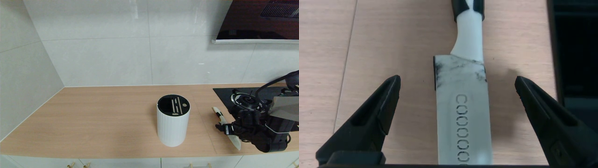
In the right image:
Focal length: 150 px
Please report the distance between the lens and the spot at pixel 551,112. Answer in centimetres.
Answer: 8 cm
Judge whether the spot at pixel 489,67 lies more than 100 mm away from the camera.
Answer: Yes
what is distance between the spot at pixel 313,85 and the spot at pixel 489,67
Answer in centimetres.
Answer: 18 cm
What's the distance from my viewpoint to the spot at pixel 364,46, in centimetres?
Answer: 16 cm
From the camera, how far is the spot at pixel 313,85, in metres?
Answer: 0.15 m
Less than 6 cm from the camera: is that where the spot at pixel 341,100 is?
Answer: No
